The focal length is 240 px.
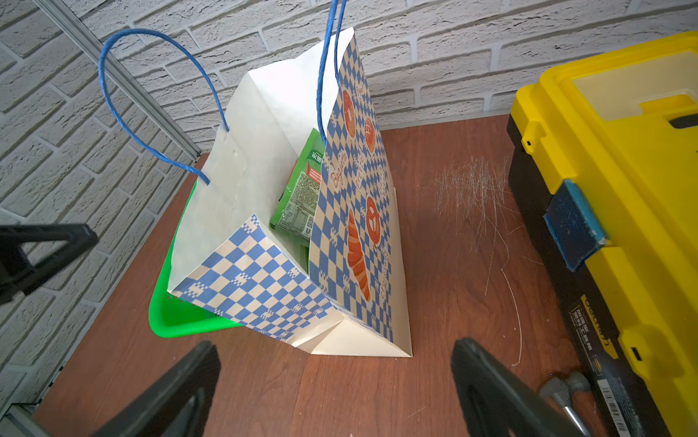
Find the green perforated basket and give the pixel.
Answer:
[169,314]

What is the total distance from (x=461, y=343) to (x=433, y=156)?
461 mm

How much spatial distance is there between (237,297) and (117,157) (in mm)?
768

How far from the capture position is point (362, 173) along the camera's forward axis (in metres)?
0.251

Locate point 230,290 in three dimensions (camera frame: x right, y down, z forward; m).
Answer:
(-0.084, 0.055, 0.192)

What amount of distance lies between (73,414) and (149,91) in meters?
0.758

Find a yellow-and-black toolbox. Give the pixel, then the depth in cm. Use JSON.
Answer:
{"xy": [623, 152], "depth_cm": 20.1}

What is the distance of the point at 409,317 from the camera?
1.170ft

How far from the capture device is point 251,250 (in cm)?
16.8

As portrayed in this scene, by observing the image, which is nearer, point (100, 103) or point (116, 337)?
point (116, 337)

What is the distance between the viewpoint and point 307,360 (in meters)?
0.373

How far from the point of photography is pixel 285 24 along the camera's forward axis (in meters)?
0.498

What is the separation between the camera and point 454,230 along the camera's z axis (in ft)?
1.319

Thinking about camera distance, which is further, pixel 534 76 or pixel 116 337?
pixel 116 337

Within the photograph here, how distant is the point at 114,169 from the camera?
27.23 inches

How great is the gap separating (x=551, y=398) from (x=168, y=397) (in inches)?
14.13

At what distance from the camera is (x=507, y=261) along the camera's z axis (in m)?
0.350

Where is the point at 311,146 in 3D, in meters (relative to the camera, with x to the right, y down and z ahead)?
(-0.037, -0.087, 0.334)

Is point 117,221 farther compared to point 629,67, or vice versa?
point 117,221
